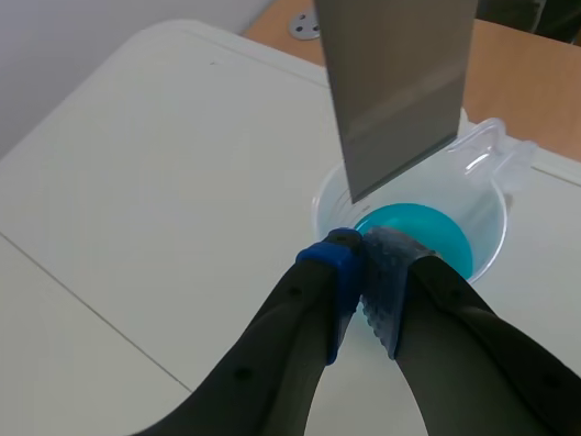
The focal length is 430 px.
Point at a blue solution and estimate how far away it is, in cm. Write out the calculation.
Location: (423, 223)
Edge pixels: (373, 211), (471, 253)
Apparent size = √((471 - 373)² + (253 - 211)²) = 107 px
Real size ≈ 6.7 cm
Distance = focal length × real size / apparent size = 430 × 6.7 / 107 = 26.9 cm
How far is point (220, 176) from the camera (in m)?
0.35
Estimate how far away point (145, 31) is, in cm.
45.0
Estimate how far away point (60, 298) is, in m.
0.32
